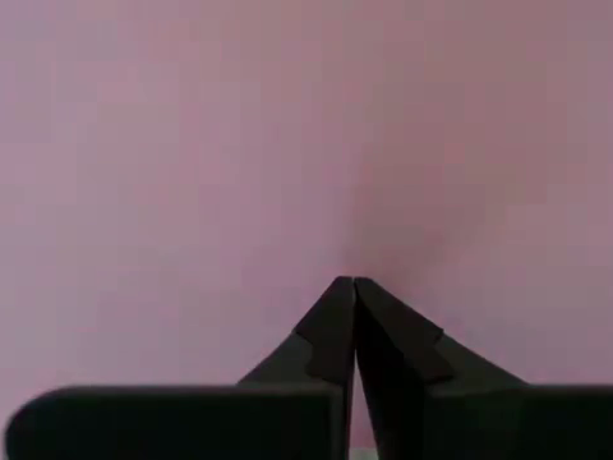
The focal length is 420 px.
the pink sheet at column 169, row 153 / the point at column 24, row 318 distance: 65 millimetres
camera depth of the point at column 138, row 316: 116 millimetres
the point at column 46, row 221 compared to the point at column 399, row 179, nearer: the point at column 399, row 179
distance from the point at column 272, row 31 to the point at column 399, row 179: 55 millimetres
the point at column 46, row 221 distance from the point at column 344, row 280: 91 millimetres
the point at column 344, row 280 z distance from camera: 102 millimetres
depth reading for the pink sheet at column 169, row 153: 119 millimetres
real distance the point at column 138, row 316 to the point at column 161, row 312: 7 millimetres
